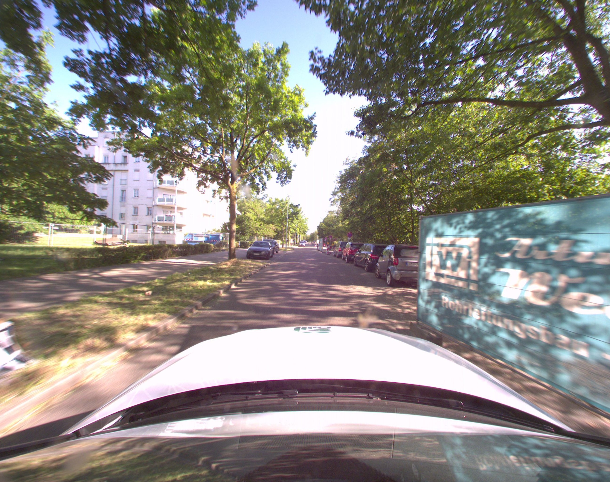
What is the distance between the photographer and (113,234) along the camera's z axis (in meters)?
36.7

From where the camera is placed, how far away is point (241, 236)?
113 feet

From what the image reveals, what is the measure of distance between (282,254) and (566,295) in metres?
23.3

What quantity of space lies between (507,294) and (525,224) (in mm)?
797

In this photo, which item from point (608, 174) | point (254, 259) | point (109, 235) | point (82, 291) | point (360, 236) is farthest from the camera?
point (109, 235)

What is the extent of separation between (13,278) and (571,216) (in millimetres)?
13006

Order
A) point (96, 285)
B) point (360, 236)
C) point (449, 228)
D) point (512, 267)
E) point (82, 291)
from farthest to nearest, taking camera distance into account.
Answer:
1. point (360, 236)
2. point (96, 285)
3. point (82, 291)
4. point (449, 228)
5. point (512, 267)

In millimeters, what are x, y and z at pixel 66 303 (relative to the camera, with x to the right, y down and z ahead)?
(-5165, 1352, 4862)

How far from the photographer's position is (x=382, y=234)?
89.0ft

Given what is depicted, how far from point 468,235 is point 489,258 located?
40 cm

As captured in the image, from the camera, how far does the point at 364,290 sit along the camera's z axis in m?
7.33

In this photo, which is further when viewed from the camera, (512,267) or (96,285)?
(96,285)

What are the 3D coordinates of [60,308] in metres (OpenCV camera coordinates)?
(-4.86, 1.32, 4.45)

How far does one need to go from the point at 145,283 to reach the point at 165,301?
2709mm

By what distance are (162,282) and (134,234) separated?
3658 centimetres

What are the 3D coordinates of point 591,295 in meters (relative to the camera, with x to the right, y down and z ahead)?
(2.45, 0.48, 1.98)

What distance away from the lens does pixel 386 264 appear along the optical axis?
28.9 feet

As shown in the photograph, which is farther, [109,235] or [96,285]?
[109,235]

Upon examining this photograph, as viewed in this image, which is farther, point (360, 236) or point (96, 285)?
point (360, 236)

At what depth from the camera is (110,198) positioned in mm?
36827

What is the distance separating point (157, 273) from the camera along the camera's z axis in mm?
9171

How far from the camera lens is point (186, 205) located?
37356 mm

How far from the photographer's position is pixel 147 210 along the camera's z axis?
36017 mm
